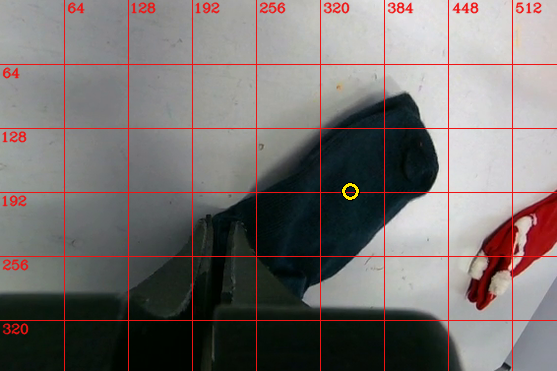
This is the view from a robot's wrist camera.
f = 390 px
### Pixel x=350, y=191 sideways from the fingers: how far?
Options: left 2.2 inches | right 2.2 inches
right 2.2 inches

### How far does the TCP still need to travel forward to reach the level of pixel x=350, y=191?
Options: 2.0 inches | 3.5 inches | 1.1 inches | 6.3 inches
1.1 inches

